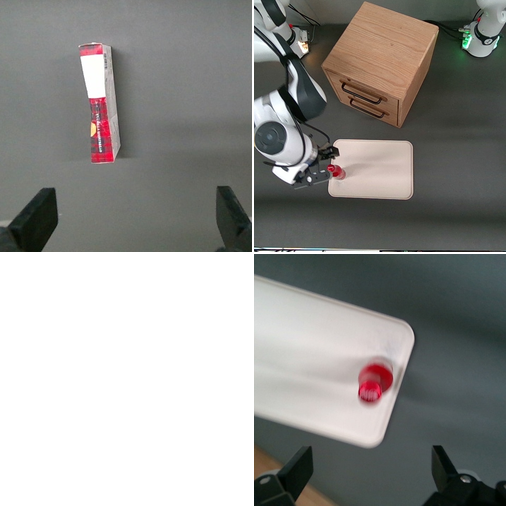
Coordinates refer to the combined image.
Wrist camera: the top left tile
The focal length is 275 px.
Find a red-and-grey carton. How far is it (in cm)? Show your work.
Pixel: (100, 105)
Opposite edges: (94, 43), (107, 162)
Size in pixels = √((107 − 94)² + (162 − 43)²) = 120 px
Physical size ≈ 20.8 cm
Distance from the camera = focal length × physical size / size in pixels = 275 × 20.8 / 120 = 47.7 cm
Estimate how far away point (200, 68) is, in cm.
52.6
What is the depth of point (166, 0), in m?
0.50
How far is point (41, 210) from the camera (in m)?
0.12
